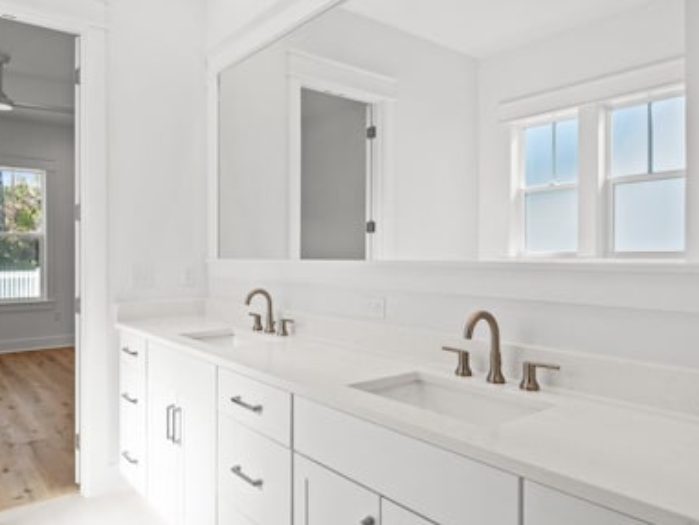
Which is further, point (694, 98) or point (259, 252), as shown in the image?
point (259, 252)

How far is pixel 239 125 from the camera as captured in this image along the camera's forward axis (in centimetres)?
274

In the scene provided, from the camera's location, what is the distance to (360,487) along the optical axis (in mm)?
1293

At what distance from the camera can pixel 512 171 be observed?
5.14ft

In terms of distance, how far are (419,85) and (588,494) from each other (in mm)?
1342

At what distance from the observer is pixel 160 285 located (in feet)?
9.10

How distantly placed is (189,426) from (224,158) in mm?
1483

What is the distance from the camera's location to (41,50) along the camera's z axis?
4.13m

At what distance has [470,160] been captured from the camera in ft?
5.45

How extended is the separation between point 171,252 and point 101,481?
4.00 ft

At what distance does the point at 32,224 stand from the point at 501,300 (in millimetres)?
6313

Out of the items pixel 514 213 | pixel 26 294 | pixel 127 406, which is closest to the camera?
pixel 514 213

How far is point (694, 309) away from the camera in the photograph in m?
1.31

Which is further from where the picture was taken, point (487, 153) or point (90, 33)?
point (90, 33)

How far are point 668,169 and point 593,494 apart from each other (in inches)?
30.5

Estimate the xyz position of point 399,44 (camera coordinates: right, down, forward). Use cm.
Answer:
(16, -77, 191)

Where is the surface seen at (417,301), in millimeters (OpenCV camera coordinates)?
(225, 136, 1904)

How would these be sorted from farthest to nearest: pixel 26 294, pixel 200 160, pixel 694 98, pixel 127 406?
pixel 26 294
pixel 200 160
pixel 127 406
pixel 694 98

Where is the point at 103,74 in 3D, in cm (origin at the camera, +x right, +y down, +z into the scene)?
(-124, -95, 254)

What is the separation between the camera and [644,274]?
4.53 ft

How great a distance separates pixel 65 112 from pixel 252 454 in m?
5.50

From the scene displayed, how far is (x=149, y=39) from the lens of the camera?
2722mm

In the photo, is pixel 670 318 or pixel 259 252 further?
pixel 259 252
